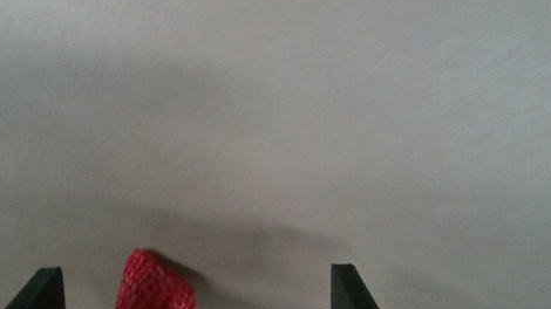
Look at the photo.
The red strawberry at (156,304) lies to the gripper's left.
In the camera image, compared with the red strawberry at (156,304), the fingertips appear higher.
